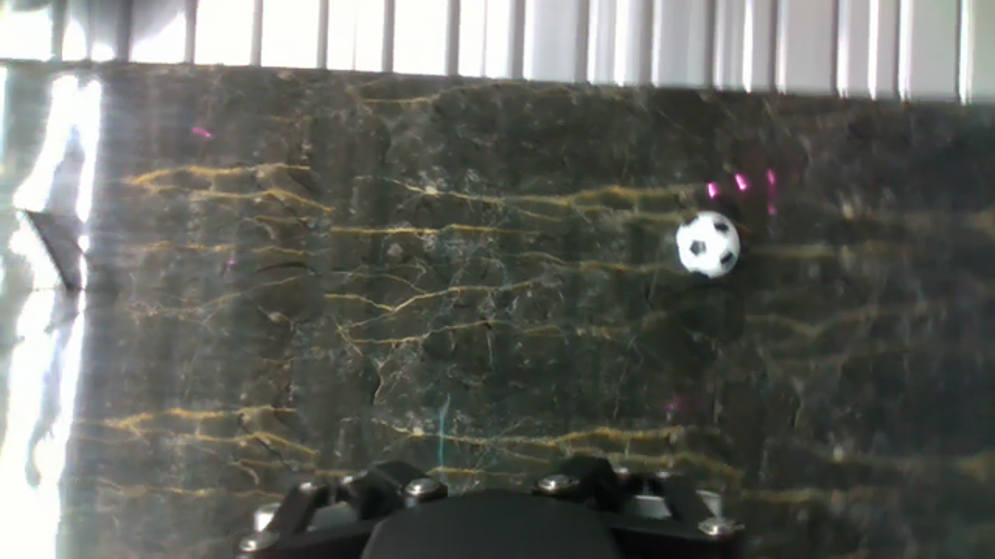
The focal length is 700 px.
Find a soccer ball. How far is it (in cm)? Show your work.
Location: (706, 235)
Endpoints: (708, 211), (708, 277)
Apparent size = 277 - 211 = 66 px
Actual size ≈ 3.8 cm
Depth = focal length * actual size / apparent size = 700 * 3.8 / 66 = 40.3 cm
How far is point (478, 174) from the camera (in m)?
0.43
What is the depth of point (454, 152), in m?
0.43
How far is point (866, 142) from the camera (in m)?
0.44
